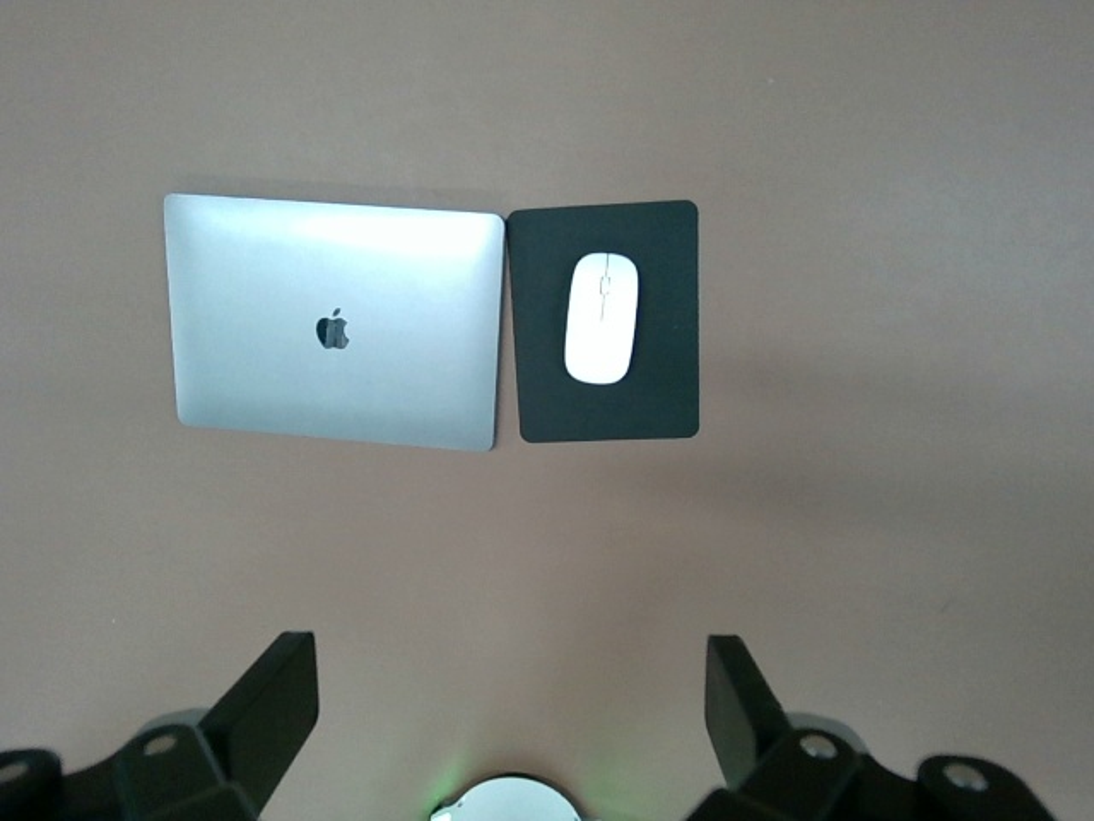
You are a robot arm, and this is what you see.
Input: Seen from the camera, is the motion left or right when the hand shifts sideways from where the white mouse is to where the silver laptop is?
A) right B) left
Output: B) left
Input: If I tell someone standing where the camera is to look left of the silver laptop to find the white mouse, is that correct advice?
A) no B) yes
Output: A) no
Input: Would making a life-size cutout of the silver laptop as large as the white mouse really is require scaling it down?
A) no B) yes
Output: B) yes
